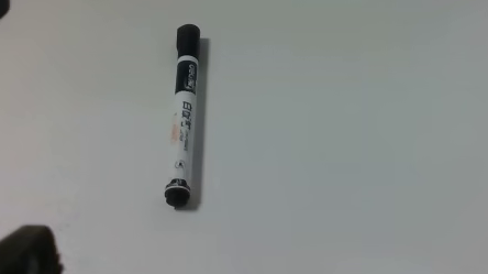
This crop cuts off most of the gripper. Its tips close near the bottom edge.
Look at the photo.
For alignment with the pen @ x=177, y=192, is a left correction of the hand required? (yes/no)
yes
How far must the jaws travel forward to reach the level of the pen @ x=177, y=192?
Measured along the approach axis, the fingertips are short of the pen @ x=177, y=192 by 24.7 centimeters.
